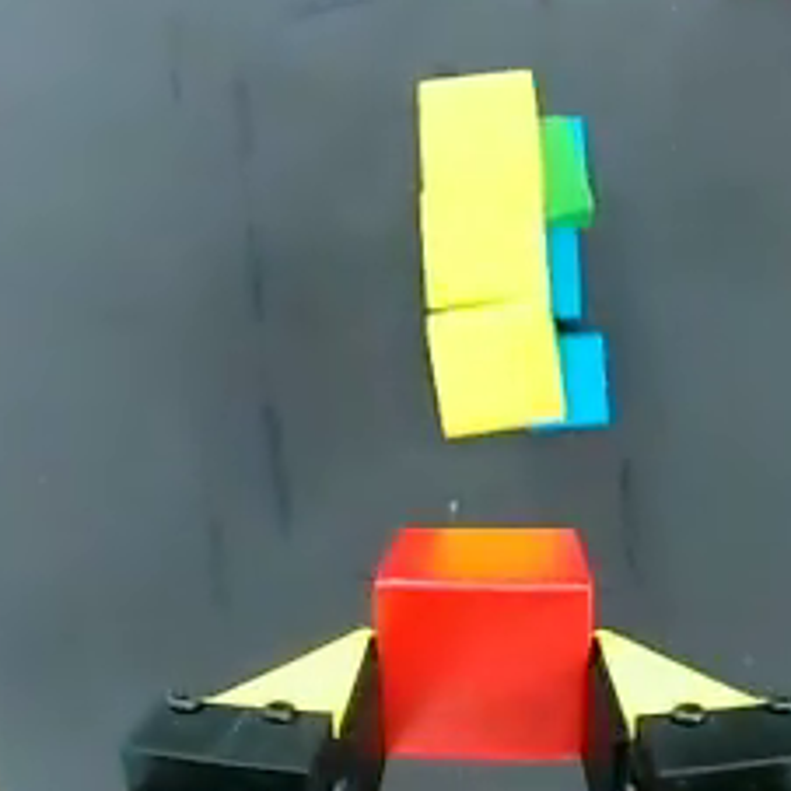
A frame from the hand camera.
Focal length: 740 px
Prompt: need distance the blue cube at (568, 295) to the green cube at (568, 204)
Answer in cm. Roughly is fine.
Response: Around 4 cm, point to point.

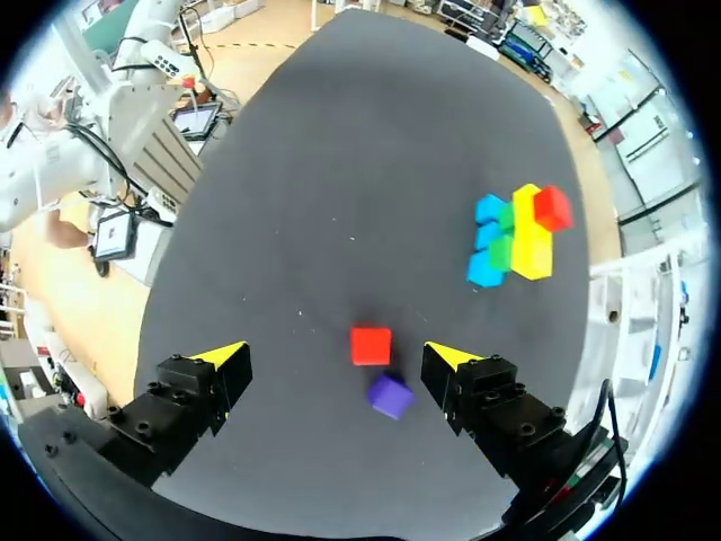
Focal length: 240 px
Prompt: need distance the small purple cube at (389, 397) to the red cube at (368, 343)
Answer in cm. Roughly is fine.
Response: Around 5 cm, point to point.

